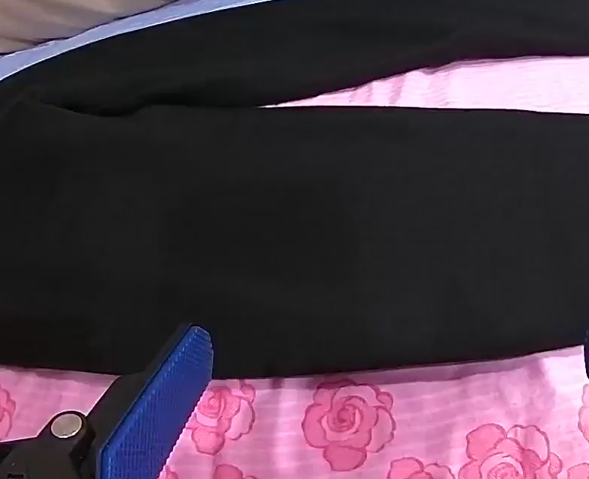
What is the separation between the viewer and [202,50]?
0.375 meters

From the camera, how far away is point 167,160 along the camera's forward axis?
0.941ft

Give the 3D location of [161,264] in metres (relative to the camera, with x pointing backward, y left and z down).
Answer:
(-0.233, 0.069, 0.014)

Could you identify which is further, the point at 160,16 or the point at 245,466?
the point at 160,16

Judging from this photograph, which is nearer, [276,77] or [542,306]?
[542,306]

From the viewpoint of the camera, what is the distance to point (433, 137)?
25.2 cm

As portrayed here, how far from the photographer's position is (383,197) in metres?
0.230

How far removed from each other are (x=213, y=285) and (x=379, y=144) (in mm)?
123

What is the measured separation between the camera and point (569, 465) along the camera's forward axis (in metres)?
0.133

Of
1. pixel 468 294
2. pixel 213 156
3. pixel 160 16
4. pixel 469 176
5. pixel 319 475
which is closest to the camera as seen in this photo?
pixel 319 475

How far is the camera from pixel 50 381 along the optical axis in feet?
0.686

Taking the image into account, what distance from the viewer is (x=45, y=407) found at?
0.201 meters

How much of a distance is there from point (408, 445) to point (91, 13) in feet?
1.973

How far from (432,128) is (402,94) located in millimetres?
52

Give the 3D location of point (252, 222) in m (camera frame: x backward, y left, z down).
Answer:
(-0.239, 0.022, -0.009)

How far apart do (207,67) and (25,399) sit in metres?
0.269

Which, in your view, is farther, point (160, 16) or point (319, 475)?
point (160, 16)

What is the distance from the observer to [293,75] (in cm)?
32.3

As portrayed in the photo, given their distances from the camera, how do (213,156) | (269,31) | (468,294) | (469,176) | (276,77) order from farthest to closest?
(269,31)
(276,77)
(213,156)
(469,176)
(468,294)

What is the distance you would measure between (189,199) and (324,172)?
0.078 meters

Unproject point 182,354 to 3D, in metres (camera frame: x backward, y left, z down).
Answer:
(-0.107, 0.028, 0.027)

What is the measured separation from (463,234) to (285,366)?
100 mm

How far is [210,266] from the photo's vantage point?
0.739 feet
